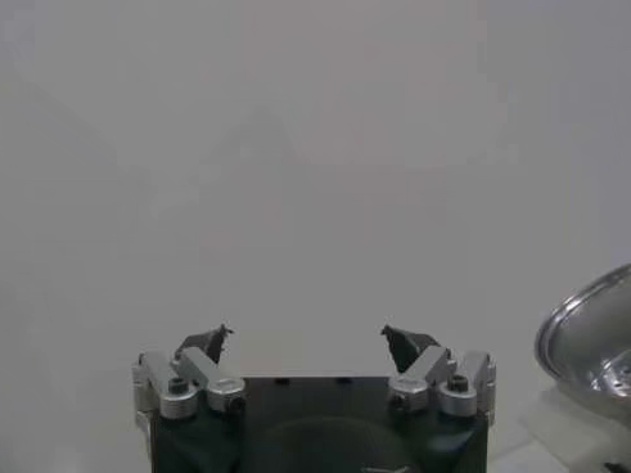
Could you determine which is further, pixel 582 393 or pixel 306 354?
pixel 306 354

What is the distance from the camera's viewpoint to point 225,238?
0.634m

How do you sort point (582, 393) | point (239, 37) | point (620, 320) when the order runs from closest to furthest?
point (582, 393), point (620, 320), point (239, 37)

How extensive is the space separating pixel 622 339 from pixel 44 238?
0.758 m

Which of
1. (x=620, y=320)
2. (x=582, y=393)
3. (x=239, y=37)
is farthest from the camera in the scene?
(x=239, y=37)

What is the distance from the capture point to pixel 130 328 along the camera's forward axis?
2.105ft

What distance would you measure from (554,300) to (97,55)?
0.773m

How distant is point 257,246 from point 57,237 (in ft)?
1.052

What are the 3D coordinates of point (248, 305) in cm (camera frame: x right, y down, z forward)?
(-10.3, 10.5, 63.9)

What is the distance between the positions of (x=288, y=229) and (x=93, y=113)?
0.350 meters

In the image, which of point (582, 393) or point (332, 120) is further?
point (332, 120)

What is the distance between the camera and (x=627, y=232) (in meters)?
0.637

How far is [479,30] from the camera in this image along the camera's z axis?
62.6cm

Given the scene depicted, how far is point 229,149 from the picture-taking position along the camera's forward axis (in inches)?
24.74

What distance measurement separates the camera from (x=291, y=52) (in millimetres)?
622

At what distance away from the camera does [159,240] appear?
0.635 metres

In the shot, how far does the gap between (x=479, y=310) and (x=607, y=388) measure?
0.252 m

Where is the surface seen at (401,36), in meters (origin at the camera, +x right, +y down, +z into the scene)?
(0.124, -0.290, 0.624)

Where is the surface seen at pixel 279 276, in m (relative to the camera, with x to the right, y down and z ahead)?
(-0.056, 0.061, 0.637)

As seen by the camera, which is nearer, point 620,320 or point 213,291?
point 620,320

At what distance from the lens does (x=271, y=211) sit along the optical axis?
0.632 m

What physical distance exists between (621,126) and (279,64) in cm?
49.9

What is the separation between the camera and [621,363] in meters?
0.408
